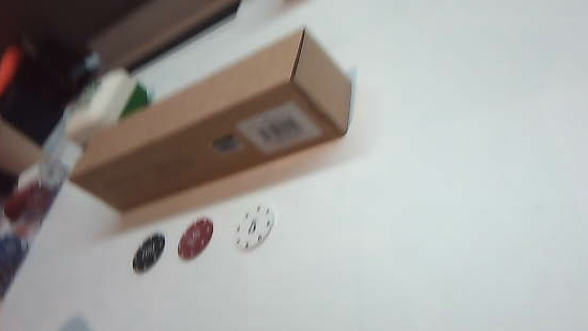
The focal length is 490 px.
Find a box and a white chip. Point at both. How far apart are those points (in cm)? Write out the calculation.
Box: at (206, 135), depth ≈ 40.1 cm
White chip: at (255, 228), depth ≈ 37.2 cm
Gap in the image plane ≈ 8.6 cm
Depth gap = 40.1 - 37.2 = 2.9 cm
Distance = sqrt(gap in the image plane^2 + depth gap^2) = sqrt(8.6^2 + 2.9^2) = 9.1 cm
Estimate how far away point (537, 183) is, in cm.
25.9
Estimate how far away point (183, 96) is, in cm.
43.6
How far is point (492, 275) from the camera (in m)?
0.244
